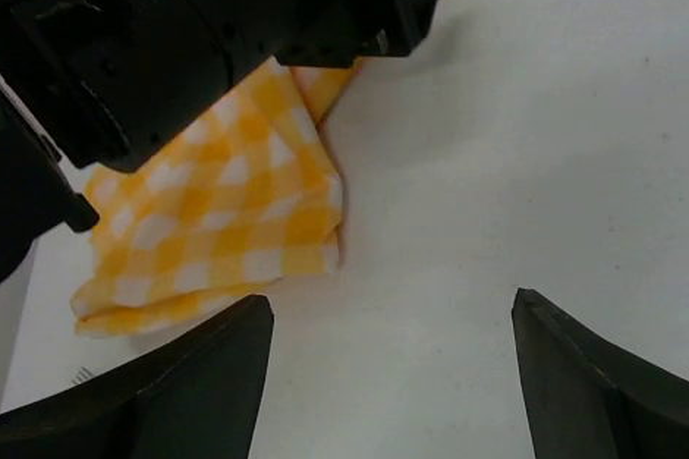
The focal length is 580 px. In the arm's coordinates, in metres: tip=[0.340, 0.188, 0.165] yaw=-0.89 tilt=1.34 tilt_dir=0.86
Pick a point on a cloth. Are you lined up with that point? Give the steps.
Cloth: pixel (230, 211)
Where the gripper would land if lowered straight down: (594, 372)
Error right in the image ≈ -0.245 m
Error up in the image ≈ 0.137 m
Image right, in the arm's axes = (cos(yaw), sin(yaw)) = (cos(-0.89), sin(-0.89)) = (0.629, -0.777)
Image up, in the arm's axes = (-sin(yaw), cos(yaw)) = (0.777, 0.629)
Move = error right · image right + error up · image up = -0.245 · (0.629, -0.777) + 0.137 · (0.777, 0.629) = (-0.048, 0.277) m
Target = tip + move = (0.340, 0.188) + (-0.048, 0.277) = (0.292, 0.465) m
Length of the move = √((-0.048)² + 0.277²) = 0.281 m
Lined up (within 0.02 m)? 0.281 ≥ 0.02, so no
